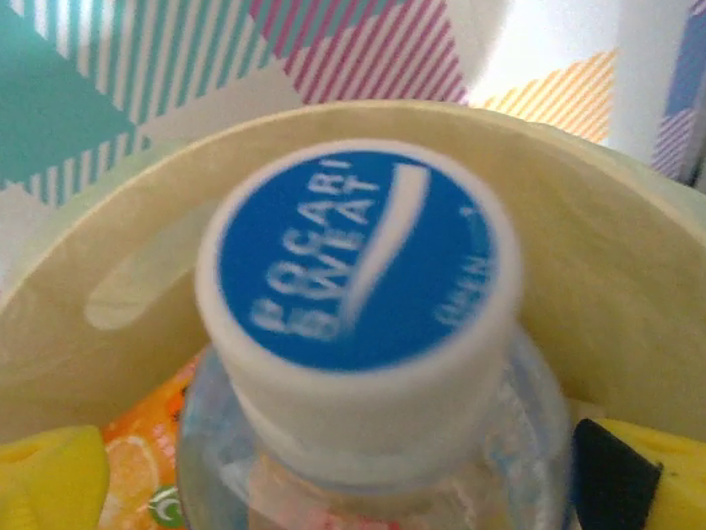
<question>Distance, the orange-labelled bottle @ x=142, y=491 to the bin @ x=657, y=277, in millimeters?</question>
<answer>About 168 millimeters apart.</answer>
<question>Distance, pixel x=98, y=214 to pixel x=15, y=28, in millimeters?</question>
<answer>About 109 millimeters apart.</answer>
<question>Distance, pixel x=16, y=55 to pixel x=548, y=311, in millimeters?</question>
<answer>About 259 millimeters apart.</answer>
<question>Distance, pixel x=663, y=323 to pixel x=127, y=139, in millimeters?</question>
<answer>About 268 millimeters apart.</answer>
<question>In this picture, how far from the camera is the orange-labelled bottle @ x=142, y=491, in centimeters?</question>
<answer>I'd say 17.1 centimeters.</answer>
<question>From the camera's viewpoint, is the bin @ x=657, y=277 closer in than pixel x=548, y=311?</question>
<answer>yep</answer>
